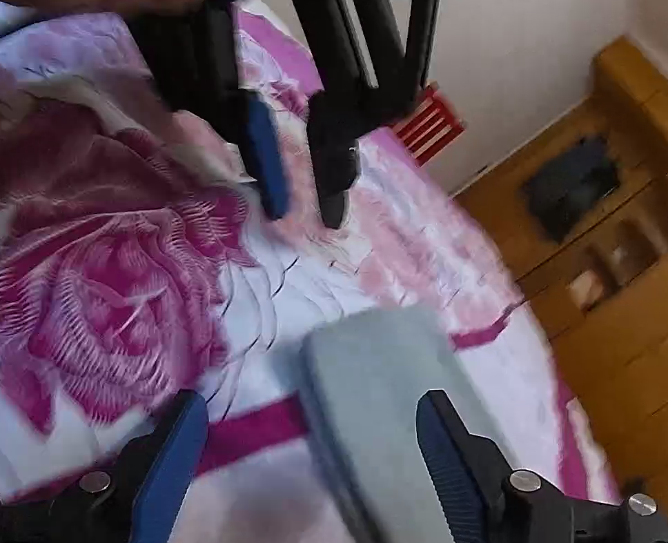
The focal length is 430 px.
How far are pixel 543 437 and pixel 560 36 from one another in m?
2.627

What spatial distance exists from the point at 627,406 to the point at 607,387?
19.9 cm

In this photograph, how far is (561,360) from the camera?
7.879ft

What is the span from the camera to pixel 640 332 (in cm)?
214.8

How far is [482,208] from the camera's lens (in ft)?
10.609

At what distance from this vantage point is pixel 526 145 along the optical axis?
3112 mm

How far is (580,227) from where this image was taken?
9.328 feet

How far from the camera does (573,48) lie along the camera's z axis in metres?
2.225

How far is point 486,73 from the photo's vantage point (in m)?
2.112

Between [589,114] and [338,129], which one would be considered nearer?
[338,129]

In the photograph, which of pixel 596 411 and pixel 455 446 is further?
pixel 596 411

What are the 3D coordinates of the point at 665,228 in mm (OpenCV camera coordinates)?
(2482, -345, 2422)

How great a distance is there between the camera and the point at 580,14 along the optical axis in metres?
1.928

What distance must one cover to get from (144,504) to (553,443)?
0.512 metres

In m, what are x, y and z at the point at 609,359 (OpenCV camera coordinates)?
(1.768, 0.540, 2.233)

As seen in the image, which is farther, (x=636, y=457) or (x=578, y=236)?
(x=578, y=236)

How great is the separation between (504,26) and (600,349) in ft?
6.541
